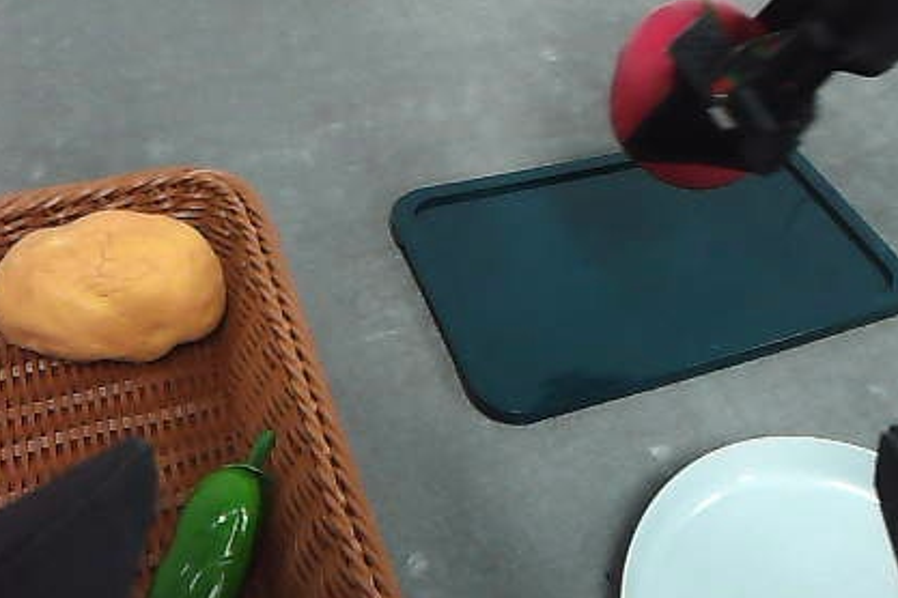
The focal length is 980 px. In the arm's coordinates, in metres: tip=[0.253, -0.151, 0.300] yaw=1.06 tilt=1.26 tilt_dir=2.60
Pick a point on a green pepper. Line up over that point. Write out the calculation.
Green pepper: pixel (194, 594)
Where the gripper would land: below the image
Gap right in the image ~ -0.093 m
Gap up in the image ~ 0.112 m
Image right, in the arm's axes = (cos(yaw), sin(yaw)) = (cos(1.06), sin(1.06)) = (0.489, 0.872)
Image up, in the arm's axes = (-sin(yaw), cos(yaw)) = (-0.872, 0.489)
Move = gap right * image right + gap up * image up = -0.093 * (0.489, 0.872) + 0.112 * (-0.872, 0.489) = (-0.143, -0.026) m
New position = tip + move = (0.253, -0.151) + (-0.143, -0.026) = (0.110, -0.177) m
Length of the move = sqrt((-0.143)**2 + (-0.026)**2) = 0.145 m
Lined up to begin with (within 0.02 m)? 0.145 >= 0.02, so no
